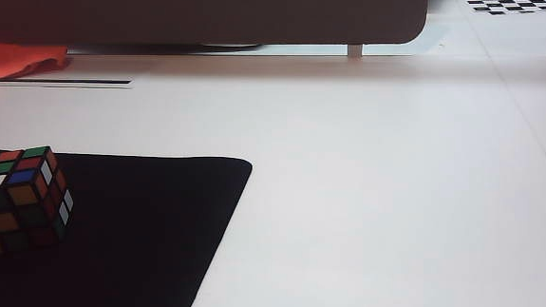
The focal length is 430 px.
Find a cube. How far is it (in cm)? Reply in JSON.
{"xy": [28, 202], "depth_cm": 30.6}
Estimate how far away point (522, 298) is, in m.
0.272
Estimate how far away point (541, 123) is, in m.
0.468
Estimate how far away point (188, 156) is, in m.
0.444
